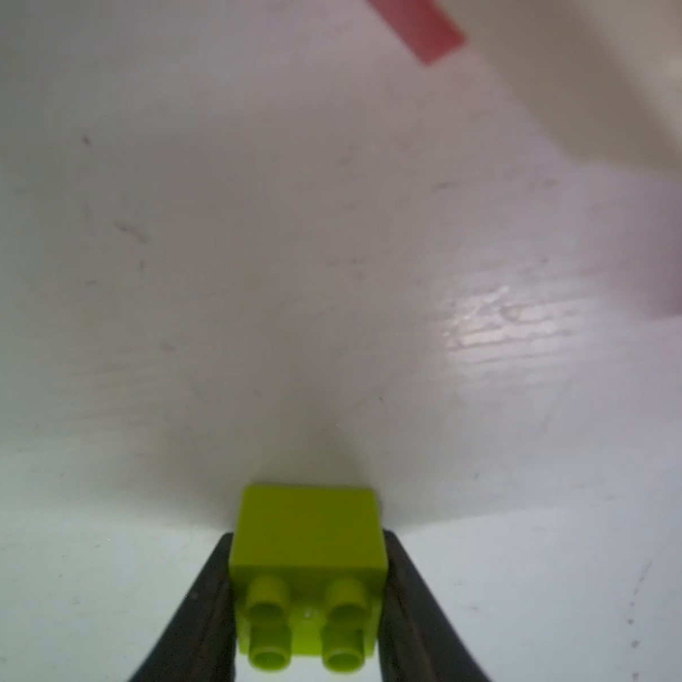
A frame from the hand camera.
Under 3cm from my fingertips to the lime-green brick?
yes
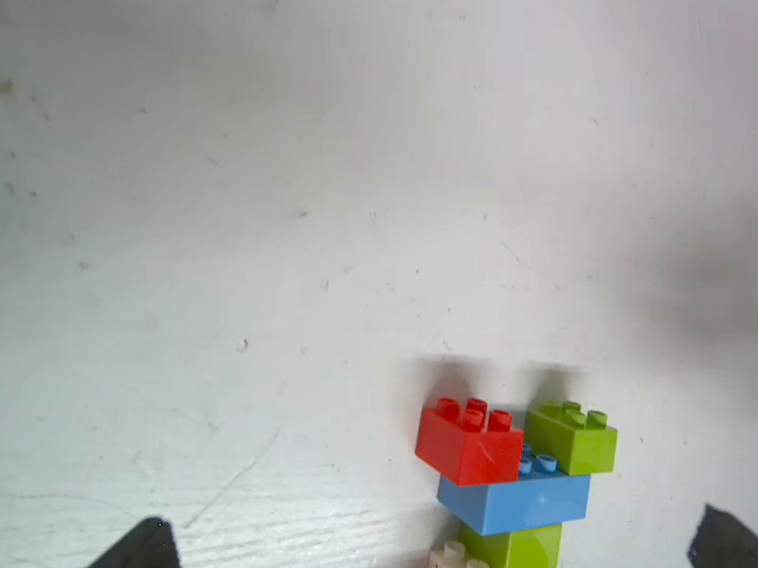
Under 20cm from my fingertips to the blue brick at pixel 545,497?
yes
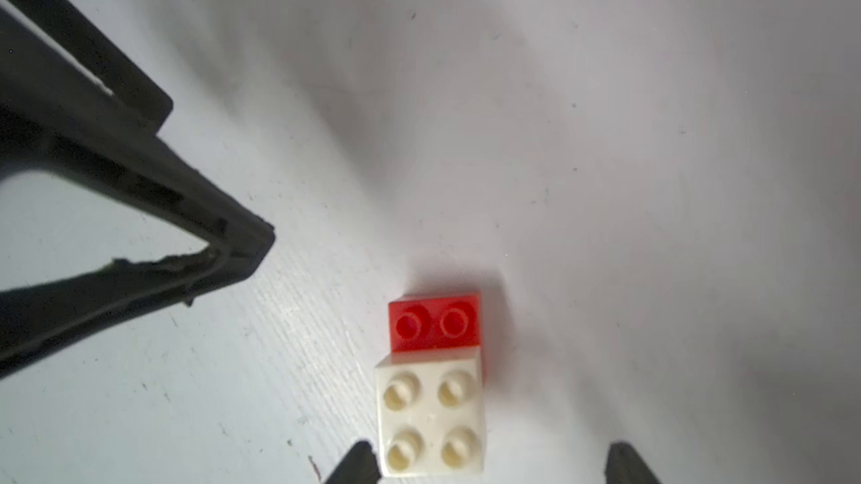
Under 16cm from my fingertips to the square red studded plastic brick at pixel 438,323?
yes
